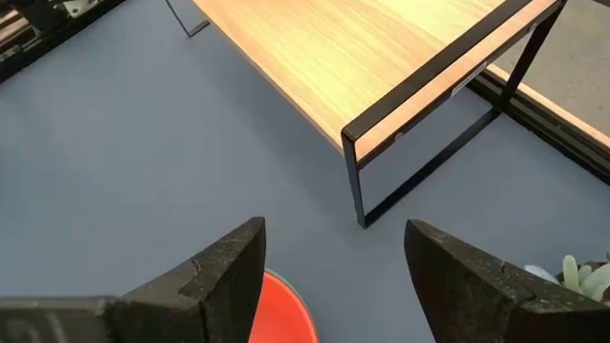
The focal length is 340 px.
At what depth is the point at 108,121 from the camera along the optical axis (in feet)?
1.629

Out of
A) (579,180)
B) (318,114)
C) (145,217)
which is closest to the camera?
(318,114)

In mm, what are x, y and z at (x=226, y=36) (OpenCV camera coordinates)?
(-74, -127, 317)

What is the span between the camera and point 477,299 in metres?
0.065

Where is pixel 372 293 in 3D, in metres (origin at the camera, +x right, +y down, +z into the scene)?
(0.066, 0.119, 0.324)

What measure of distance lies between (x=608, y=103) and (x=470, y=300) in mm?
1561

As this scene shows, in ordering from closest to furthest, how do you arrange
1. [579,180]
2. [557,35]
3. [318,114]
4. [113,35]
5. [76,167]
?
1. [318,114]
2. [579,180]
3. [76,167]
4. [113,35]
5. [557,35]

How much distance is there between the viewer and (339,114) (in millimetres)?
245

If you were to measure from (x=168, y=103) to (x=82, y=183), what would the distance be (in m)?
0.160

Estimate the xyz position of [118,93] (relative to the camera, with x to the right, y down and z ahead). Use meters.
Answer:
(-0.289, -0.121, 0.518)

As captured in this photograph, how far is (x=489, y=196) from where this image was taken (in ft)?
1.128

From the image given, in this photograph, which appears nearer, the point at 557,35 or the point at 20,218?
the point at 20,218

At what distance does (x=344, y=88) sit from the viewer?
256 millimetres

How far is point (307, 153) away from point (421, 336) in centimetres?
22.8

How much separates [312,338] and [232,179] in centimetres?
21.4

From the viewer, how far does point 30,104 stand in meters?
0.548

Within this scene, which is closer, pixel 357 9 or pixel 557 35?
pixel 357 9

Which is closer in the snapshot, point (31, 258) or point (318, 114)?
point (318, 114)

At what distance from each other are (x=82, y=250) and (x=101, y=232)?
30mm

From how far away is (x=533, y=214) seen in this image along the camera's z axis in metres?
0.329

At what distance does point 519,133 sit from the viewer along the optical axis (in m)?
0.368

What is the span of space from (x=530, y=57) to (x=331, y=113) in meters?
0.206

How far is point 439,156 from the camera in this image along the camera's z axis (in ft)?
1.221
